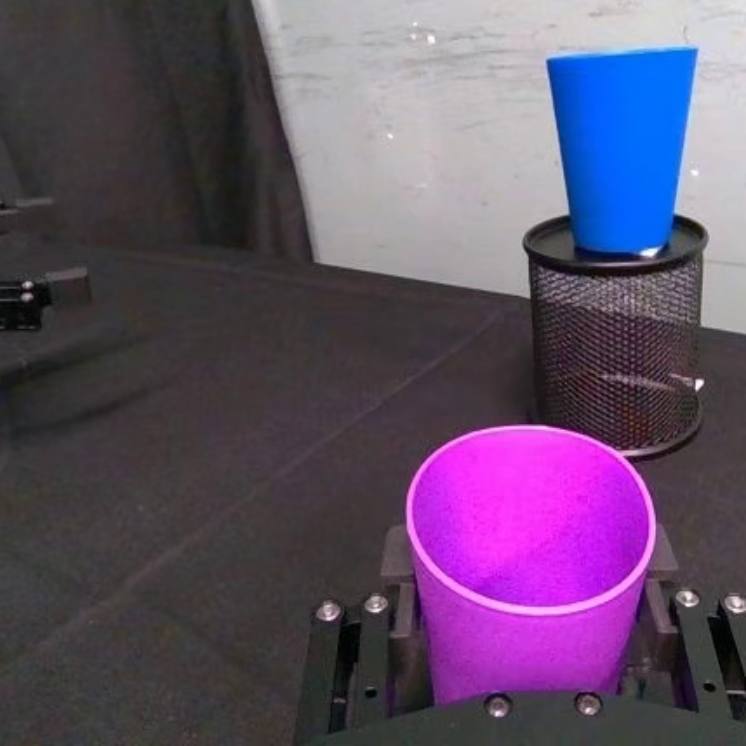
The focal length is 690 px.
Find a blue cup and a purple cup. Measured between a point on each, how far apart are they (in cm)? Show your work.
Blue cup: pixel (621, 103), depth ~ 27.1 cm
Purple cup: pixel (529, 519), depth ~ 16.9 cm
Gap across the image ~ 14.4 cm
Depth gap = 27.1 - 16.9 = 10.2 cm
Straight-line distance = sqrt(gap across the image**2 + depth gap**2) = sqrt(14.4**2 + 10.2**2) = 17.6 cm
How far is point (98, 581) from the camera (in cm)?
27.5
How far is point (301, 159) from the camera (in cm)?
103.5
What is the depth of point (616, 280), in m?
0.289
